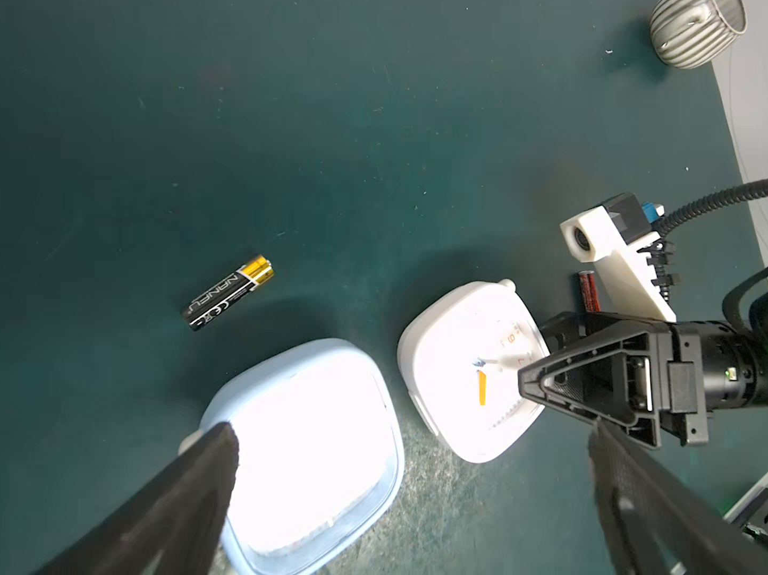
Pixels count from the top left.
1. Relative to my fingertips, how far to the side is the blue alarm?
My estimate is 5.1 centimeters left.
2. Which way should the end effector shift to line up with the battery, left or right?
Hmm, left.
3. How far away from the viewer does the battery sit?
Roughly 19.2 centimeters.
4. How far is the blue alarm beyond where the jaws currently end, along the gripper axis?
Close to 4.6 centimeters.
